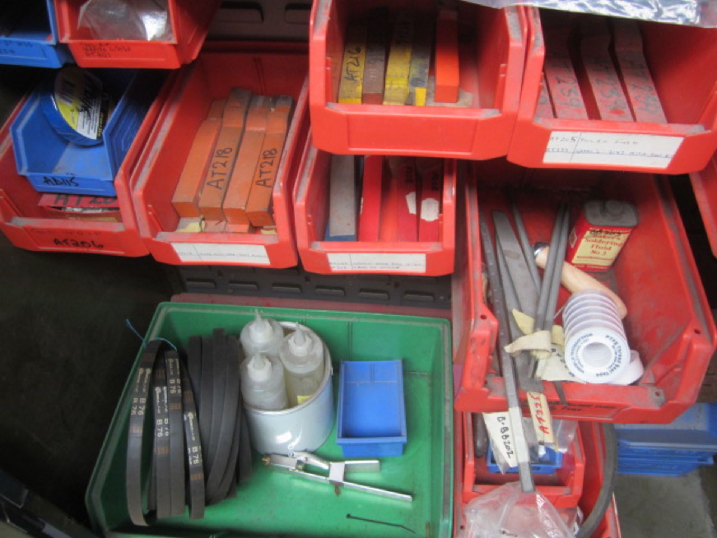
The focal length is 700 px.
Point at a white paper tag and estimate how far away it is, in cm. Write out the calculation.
Location: (610, 149)
Opposite edges: (546, 148), (676, 151)
Size in the image = sqrt((676 - 546)^2 + (151 - 148)^2) = 130 px
Physical size ≈ 12.1 cm
Depth = focal length * physical size / size in the image = 700 * 12.1 / 130 = 65.2 cm
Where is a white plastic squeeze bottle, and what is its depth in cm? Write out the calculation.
Location: (302, 364)
Opposite edges: (301, 402), (303, 328)
Size in the image = sqrt((303 - 301)^2 + (402 - 328)^2) = 74 px
Physical size ≈ 10.2 cm
Depth = focal length * physical size / size in the image = 700 * 10.2 / 74 = 96.5 cm
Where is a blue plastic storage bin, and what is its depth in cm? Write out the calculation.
Location: (78, 159)
Opposite edges: (27, 176), (161, 79)
Size in the image = sqrt((161 - 27)^2 + (176 - 79)^2) = 165 px
Physical size ≈ 19.9 cm
Depth = focal length * physical size / size in the image = 700 * 19.9 / 165 = 84.4 cm
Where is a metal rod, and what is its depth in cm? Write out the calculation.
Location: (507, 361)
Opposite edges: (481, 212), (528, 490)
Size in the image = sqrt((528 - 481)^2 + (490 - 212)^2) = 282 px
Physical size ≈ 29.3 cm
Depth = focal length * physical size / size in the image = 700 * 29.3 / 282 = 72.7 cm
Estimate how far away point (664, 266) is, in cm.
75.8
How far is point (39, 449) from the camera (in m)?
0.881
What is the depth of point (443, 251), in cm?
77.2
